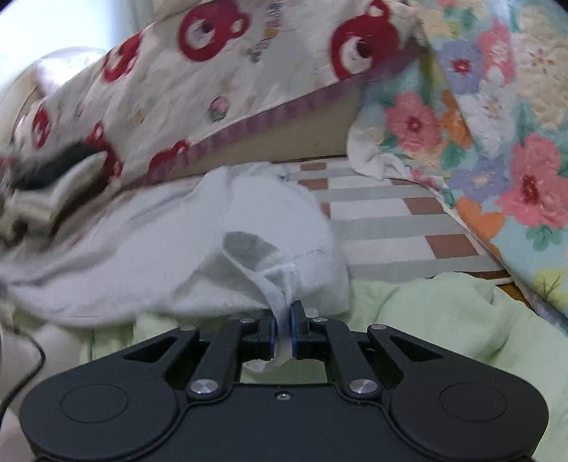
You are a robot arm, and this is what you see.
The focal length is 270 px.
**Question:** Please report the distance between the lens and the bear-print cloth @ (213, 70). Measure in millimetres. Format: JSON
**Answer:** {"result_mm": 656}

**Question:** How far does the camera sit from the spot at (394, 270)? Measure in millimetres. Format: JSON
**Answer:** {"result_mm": 285}

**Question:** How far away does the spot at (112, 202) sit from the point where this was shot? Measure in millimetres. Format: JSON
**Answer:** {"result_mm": 782}

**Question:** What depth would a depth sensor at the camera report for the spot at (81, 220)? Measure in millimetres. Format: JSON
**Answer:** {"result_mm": 665}

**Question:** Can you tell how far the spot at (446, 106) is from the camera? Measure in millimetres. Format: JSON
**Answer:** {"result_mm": 511}

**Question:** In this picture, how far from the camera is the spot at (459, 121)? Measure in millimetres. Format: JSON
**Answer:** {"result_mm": 466}

